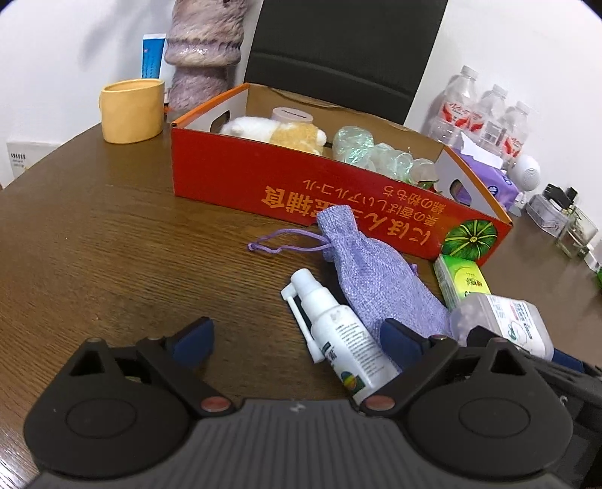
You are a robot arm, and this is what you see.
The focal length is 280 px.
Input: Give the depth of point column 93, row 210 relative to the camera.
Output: 8.0 in
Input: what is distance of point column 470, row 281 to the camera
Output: 8.5 in
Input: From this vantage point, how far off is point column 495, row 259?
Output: 11.8 in
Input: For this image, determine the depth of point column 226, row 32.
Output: 12.6 in
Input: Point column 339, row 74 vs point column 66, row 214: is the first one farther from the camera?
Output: yes
